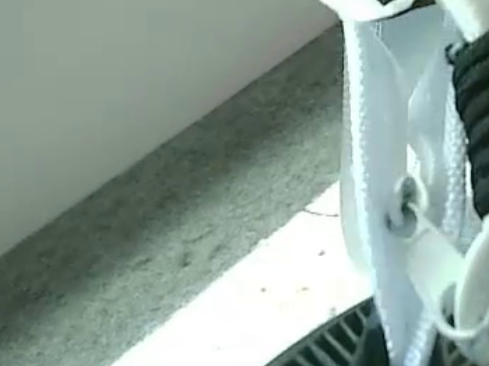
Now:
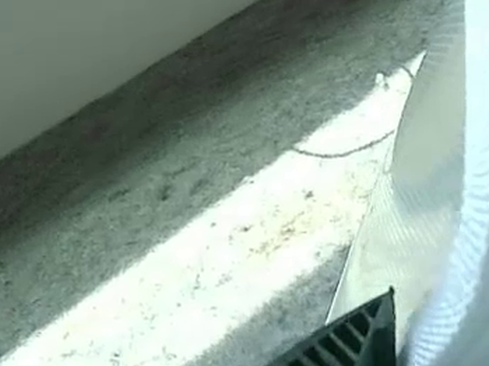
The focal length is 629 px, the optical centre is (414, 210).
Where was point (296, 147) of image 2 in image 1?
[308, 209]
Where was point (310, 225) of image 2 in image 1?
[324, 282]
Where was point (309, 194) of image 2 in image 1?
[322, 253]
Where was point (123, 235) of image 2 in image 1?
[147, 302]
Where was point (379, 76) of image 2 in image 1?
hidden
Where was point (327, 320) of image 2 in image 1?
out of view
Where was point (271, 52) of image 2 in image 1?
[280, 120]
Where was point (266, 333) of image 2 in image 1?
out of view
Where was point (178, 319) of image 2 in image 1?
out of view
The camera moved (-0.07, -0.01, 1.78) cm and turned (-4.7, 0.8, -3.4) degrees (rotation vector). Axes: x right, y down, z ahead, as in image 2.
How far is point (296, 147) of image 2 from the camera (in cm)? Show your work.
Match in image 1: (308, 209)
Lens distortion: small
Without the rotation = (308, 209) rotated by (4.7, -0.8, 3.4) degrees = (300, 151)
Parallax in x = 300 - 296 = 4 px, too small to triangulate
Depth by eye ≈ 38.3 cm
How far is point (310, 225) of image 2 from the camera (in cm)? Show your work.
Match in image 1: (324, 282)
Lens distortion: small
Without the rotation = (324, 282) rotated by (4.7, -0.8, 3.4) degrees = (313, 225)
Parallax in x = 313 - 310 = 3 px, too small to triangulate
Depth by eye ≈ 33.9 cm
